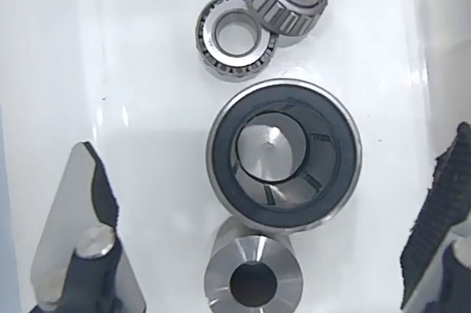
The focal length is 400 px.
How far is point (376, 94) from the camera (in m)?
0.197
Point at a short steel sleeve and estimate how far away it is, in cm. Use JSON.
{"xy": [253, 283], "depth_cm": 14.8}
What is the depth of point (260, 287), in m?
0.148
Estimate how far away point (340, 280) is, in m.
0.200
